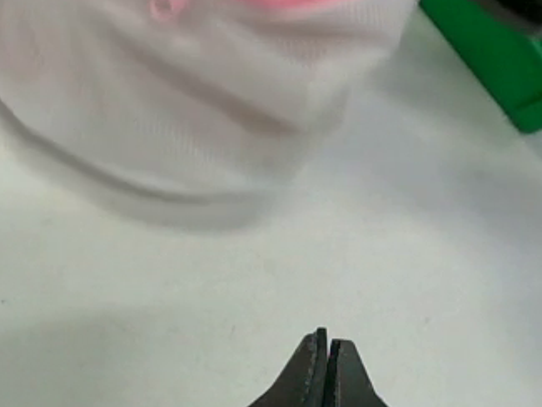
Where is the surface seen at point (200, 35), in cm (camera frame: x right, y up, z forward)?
(-2.3, 5.7, 23.5)

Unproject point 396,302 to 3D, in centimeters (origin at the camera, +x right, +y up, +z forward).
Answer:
(7.6, -6.0, 38.8)

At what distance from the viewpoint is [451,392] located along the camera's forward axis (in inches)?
15.49

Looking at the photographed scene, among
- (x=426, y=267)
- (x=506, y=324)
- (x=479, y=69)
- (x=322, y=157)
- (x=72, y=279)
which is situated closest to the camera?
(x=72, y=279)

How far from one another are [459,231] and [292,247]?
0.553 ft

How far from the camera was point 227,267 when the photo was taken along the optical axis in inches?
12.49

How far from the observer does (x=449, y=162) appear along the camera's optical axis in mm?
486

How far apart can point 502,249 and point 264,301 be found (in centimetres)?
25.2

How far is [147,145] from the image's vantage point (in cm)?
27.8

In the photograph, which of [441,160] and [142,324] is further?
[441,160]

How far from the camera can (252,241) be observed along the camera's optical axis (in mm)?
333

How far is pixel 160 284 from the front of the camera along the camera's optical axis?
11.48 inches

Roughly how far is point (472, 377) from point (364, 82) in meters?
0.212

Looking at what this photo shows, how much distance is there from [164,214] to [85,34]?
0.089 meters

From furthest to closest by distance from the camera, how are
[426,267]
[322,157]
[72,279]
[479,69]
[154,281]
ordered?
[479,69], [426,267], [322,157], [154,281], [72,279]

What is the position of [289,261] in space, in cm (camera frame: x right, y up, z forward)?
(1.0, -3.0, 34.5)

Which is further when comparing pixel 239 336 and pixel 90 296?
pixel 239 336

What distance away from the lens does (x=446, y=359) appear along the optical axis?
401 millimetres

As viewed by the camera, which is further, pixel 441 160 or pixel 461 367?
pixel 441 160

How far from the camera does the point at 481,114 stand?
1.795 ft

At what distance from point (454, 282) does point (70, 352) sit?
270 mm

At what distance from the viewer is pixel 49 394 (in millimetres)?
245

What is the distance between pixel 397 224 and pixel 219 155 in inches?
6.68
